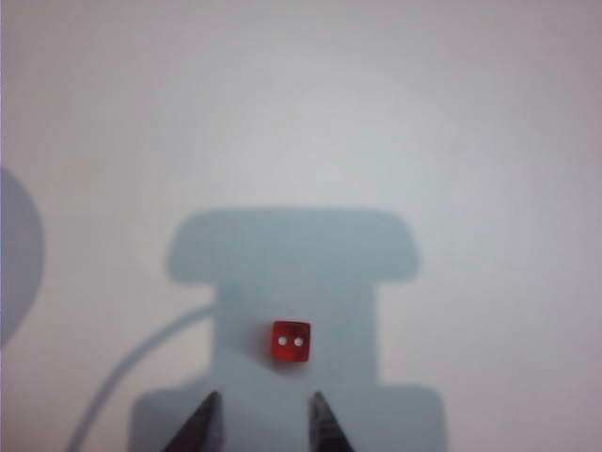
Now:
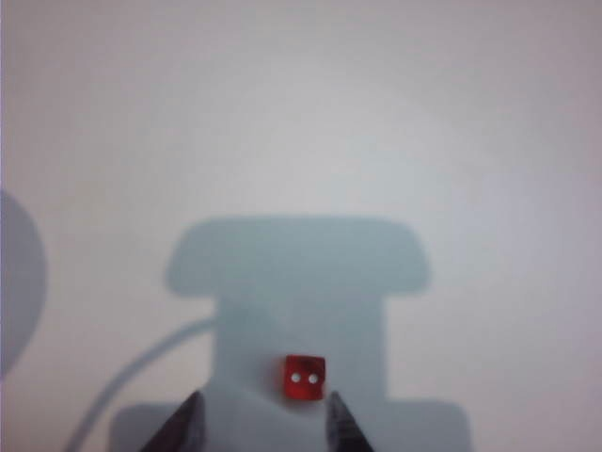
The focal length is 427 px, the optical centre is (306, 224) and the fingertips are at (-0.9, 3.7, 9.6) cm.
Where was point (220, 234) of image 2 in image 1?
[216, 222]
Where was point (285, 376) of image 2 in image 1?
[273, 340]
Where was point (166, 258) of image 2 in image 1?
[165, 247]
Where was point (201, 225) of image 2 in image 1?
[199, 216]
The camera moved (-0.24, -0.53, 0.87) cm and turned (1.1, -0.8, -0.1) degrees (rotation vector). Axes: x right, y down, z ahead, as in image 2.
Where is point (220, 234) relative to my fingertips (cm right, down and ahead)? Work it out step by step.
Same point in image 1: (216, 222)
Lens distortion: small
With the camera's turn undone = (216, 222) rotated by (-1.1, 0.8, 0.1) degrees = (222, 230)
Shift in y = 230 - 234 = -4 px, too small to triangulate
Estimated depth: about 14.7 cm
Right of the camera = (x - centre x) * depth / focal length = (220 - 306) * 14.7 / 427 = -3.0 cm
Down from the camera = (y - centre y) * depth / focal length = (234 - 224) * 14.7 / 427 = 0.3 cm
Offset = (right, down, depth) - fingertips = (-3.0, 0.3, 14.7) - (-0.9, 3.7, 9.6) = (-2.1, -3.4, 5.1) cm
Between the fingers? no
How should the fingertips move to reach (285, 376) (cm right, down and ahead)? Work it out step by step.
Same point in image 1: (273, 340)
Lens distortion: small
With the camera's turn undone = (273, 340) rotated by (-1.1, 0.8, 0.1) degrees = (279, 349)
Shift in y = 349 - 376 = -27 px
Pixels from centre = 349 - 224 = 125 px
Depth = (focal length * move down - pixels from centre * move ahead) / shift = (427 * (-0.53) - 125 * 0.87) / (-27) = (-226.31 - 108.75) / (-27) = -335.06 / (-27) = 12.4 cm
Right of the camera = (x - centre x) * depth / focal length = (285 - 306) * 12.4 / 427 = -0.6 cm
Down from the camera = (y - centre y) * depth / focal length = (376 - 224) * 12.4 / 427 = 4.4 cm
Offset = (right, down, depth) - fingertips = (-0.6, 4.4, 12.4) - (-0.9, 3.7, 9.6) = (0.3, 0.7, 2.8) cm
Between the fingers? no
